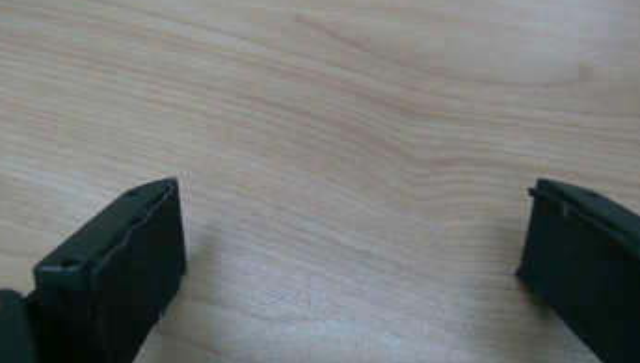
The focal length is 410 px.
distance from camera to pixel x=304, y=330:
4 inches
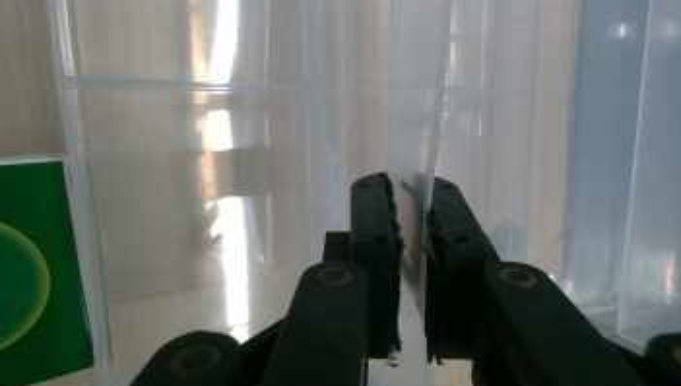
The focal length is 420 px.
distance from camera to pixel x=167, y=94:
9 inches
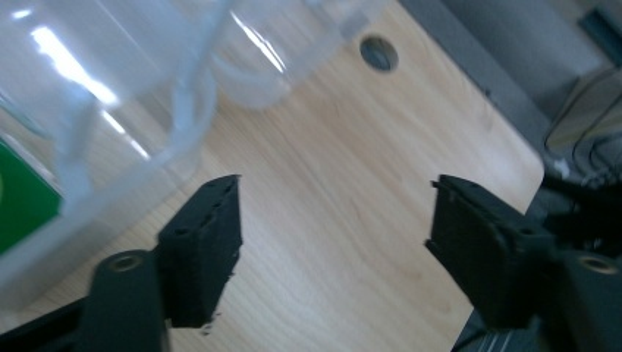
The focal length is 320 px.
distance from camera to pixel x=499, y=19:
58 inches
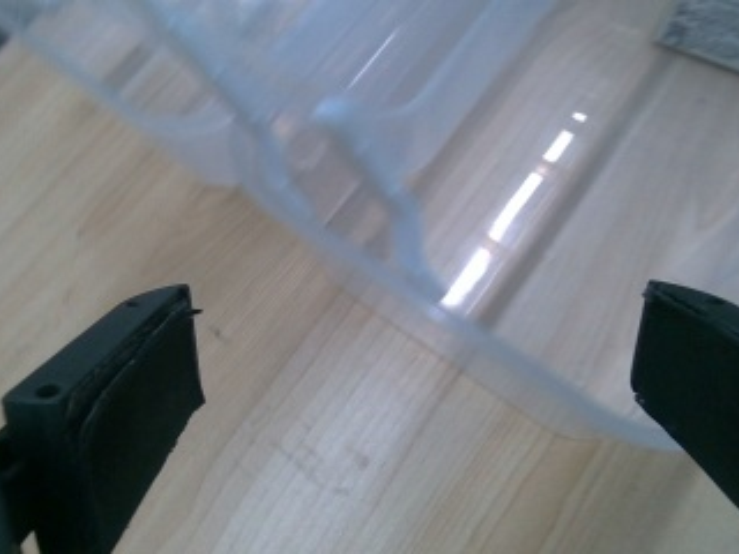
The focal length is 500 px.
distance from camera to pixel x=17, y=183:
13 inches
